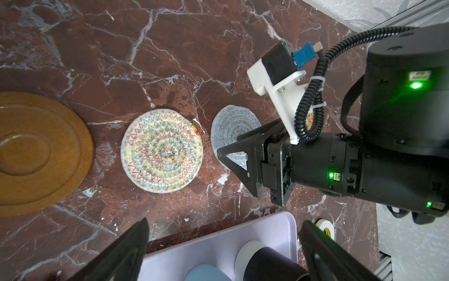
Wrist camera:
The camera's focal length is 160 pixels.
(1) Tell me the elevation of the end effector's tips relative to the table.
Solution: 14.9 centimeters
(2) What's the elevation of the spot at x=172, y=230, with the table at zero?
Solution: 0.0 centimeters
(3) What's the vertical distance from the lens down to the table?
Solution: 23.5 centimeters
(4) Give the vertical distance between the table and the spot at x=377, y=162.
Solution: 17.9 centimeters
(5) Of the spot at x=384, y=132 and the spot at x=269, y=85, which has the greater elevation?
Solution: The spot at x=384, y=132
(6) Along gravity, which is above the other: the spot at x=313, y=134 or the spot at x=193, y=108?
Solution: The spot at x=313, y=134
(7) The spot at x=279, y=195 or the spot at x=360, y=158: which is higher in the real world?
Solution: The spot at x=360, y=158
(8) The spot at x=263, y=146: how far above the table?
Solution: 11.0 centimeters
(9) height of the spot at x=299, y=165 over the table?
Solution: 12.6 centimeters
